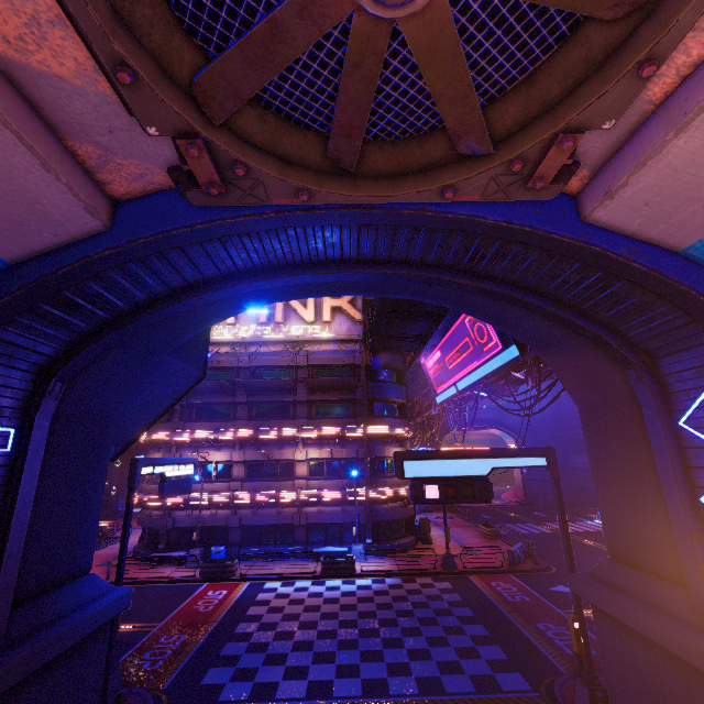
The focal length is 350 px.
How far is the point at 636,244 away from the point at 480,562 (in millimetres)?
23075

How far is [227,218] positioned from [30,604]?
8.65m

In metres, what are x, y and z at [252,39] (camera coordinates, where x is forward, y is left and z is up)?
(3.32, 0.94, 2.95)

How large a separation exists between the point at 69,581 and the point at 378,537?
22.1 m

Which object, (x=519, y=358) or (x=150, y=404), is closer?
(x=150, y=404)

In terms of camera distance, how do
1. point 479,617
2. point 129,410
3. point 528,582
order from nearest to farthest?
point 129,410 → point 479,617 → point 528,582

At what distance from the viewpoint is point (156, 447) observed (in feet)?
95.0

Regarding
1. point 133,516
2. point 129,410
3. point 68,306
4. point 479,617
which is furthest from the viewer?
point 133,516

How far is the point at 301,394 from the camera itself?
29344 mm

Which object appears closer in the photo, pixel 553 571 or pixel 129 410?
pixel 129 410

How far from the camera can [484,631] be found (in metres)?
15.0

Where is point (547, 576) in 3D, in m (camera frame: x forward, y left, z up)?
(21.34, -11.84, -13.64)

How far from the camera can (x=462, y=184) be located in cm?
490

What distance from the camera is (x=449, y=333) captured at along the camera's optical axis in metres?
21.0

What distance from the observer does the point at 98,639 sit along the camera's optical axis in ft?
27.8

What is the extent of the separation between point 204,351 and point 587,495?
50.4 meters

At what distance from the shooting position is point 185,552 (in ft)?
83.4

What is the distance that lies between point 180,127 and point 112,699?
1594cm

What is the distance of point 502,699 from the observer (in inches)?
429

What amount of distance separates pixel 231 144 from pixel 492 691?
1623cm

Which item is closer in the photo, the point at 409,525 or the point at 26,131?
the point at 26,131

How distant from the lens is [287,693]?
1141cm

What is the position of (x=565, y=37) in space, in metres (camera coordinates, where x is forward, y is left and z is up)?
(3.80, -2.31, 3.39)
